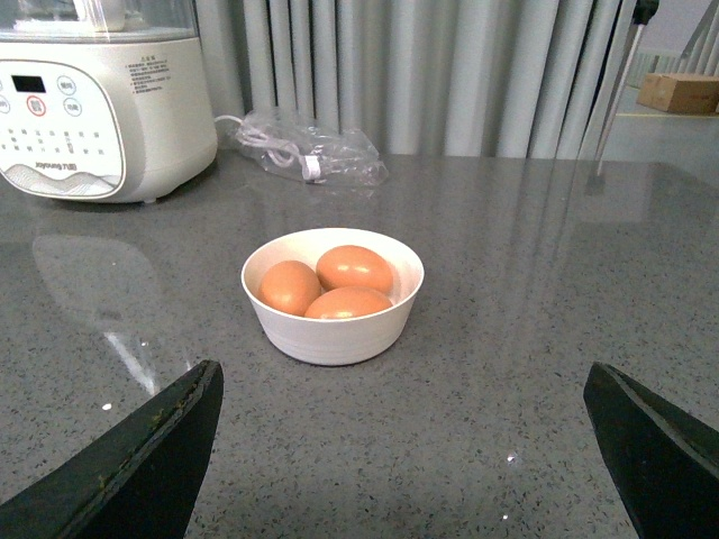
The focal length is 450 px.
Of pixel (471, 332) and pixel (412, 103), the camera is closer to pixel (471, 332).
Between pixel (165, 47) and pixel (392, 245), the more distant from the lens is pixel (165, 47).
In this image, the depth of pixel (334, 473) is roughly twenty-two centimetres.
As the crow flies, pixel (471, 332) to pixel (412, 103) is forty-seven centimetres.
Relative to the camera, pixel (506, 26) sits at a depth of sixty-two centimetres.
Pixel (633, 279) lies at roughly thirty-eight centimetres from the camera.
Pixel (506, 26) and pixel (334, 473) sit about sixty-four centimetres from each other.
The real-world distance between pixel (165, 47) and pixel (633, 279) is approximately fifty centimetres.
